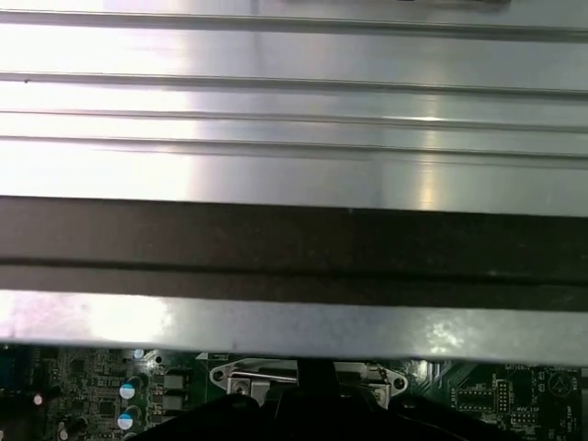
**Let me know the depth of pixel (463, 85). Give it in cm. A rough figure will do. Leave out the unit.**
22

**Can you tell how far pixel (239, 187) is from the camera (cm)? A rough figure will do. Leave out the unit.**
22

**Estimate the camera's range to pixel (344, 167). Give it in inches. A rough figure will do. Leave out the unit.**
9

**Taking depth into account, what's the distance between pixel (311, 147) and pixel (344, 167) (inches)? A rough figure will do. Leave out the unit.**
1

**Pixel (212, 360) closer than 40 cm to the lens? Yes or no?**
Yes

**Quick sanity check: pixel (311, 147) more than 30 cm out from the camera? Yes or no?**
No

